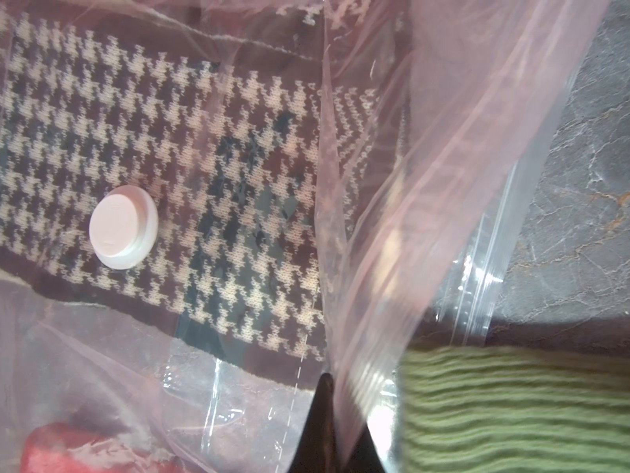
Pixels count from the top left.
**Question:** How far away from the viewer does the point at column 83, row 422 sit, in cm? Digits only.
**Answer:** 23.9

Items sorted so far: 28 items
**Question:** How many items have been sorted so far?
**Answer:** So far, 28 items have been sorted.

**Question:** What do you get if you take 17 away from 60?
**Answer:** Taking 17 away from 60 leaves 43.

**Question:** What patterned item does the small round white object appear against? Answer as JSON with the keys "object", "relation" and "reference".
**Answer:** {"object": "small round white object", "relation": "on", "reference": "houndstooth cloth"}

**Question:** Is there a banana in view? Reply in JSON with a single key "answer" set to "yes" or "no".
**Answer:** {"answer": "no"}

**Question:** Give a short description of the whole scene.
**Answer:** A dark and cream houndstooth cloth lies with clear, pinkish plastic around it, and there is a small round white object in the cloth area. A green ribbed item is at the lower right and something red is at the lower left. A grey, veined surface shows on the right, and the dark tips of a gripper poke in at the bottom.

